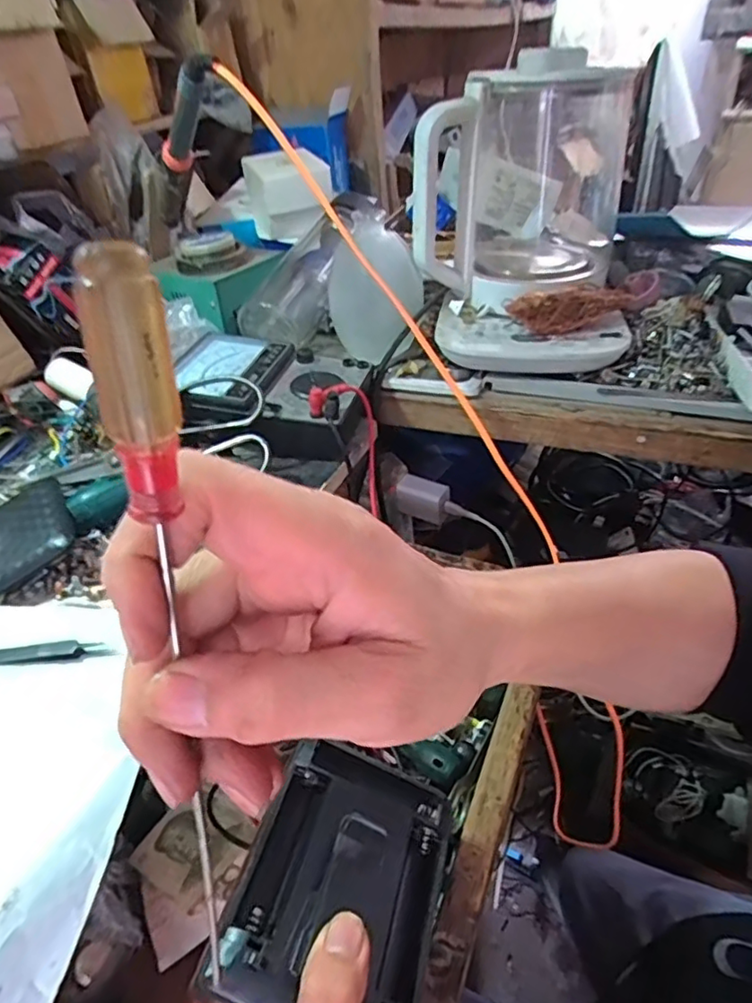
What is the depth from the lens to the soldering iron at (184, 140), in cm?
53.9
